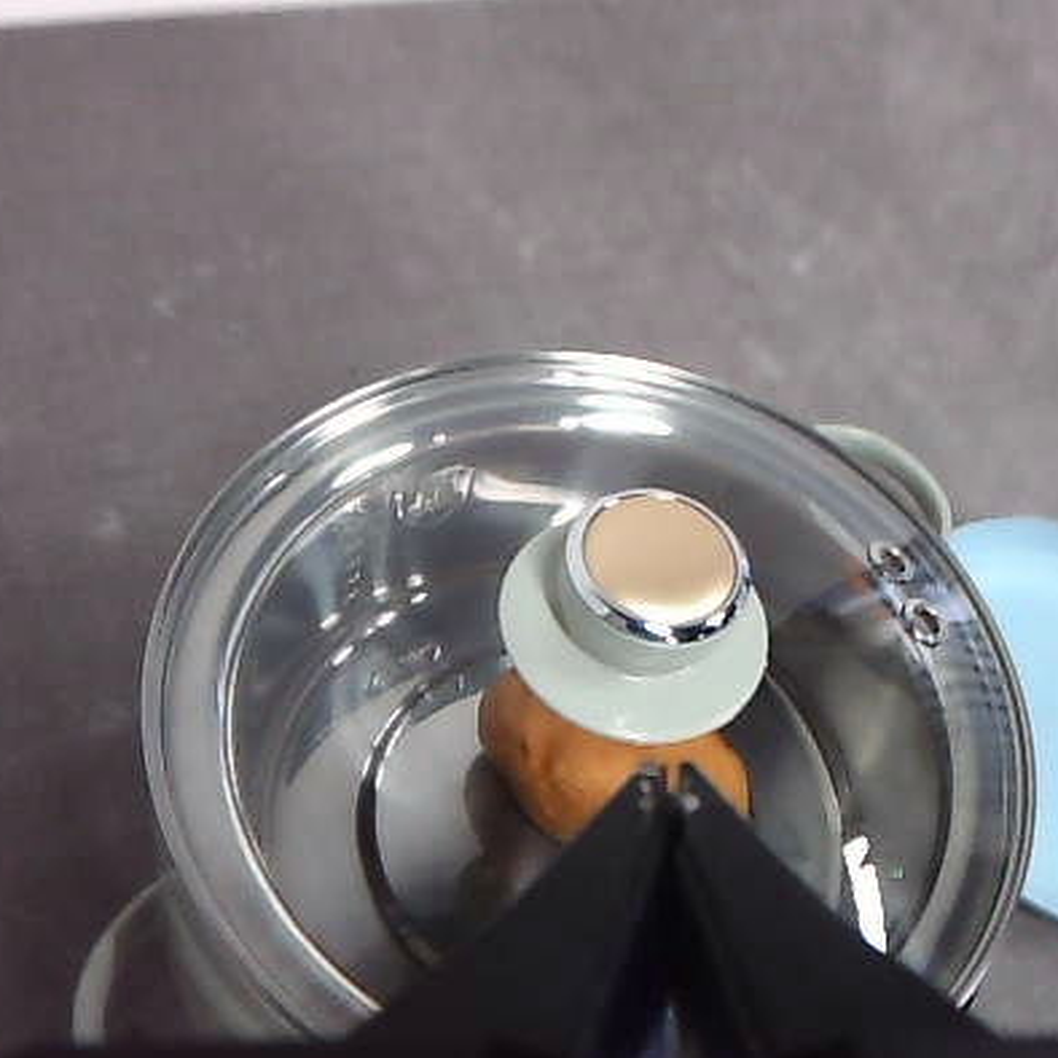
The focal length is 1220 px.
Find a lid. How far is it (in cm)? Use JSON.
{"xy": [339, 825], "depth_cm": 40.9}
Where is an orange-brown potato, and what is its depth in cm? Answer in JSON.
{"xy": [559, 769], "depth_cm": 35.9}
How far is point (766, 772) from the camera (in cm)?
43.6
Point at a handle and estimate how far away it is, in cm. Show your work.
Pixel: (895, 468)
Opposite edges: (845, 426), (953, 518)
Size in the image = √((953 - 845)² + (518 - 426)²) = 142 px
True size ≈ 5.2 cm
Distance = focal length × true size / size in the image = 1220 × 5.2 / 142 = 44.7 cm
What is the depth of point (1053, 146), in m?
0.834
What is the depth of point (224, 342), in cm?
56.0
